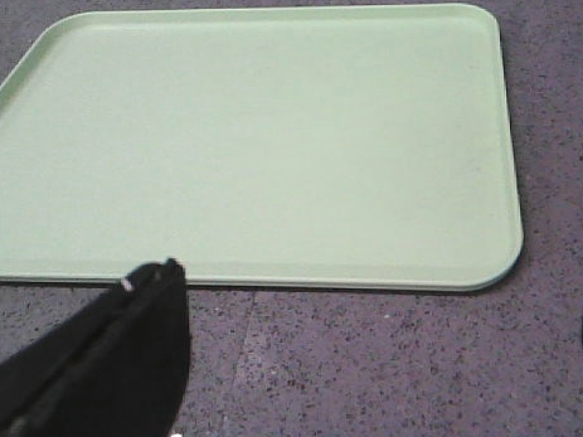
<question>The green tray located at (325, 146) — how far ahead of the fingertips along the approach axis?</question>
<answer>Around 28.5 cm.</answer>
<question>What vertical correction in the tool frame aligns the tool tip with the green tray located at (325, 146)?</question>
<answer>Down: 8.2 cm.</answer>
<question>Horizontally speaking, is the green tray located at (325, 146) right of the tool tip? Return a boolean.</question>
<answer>False</answer>
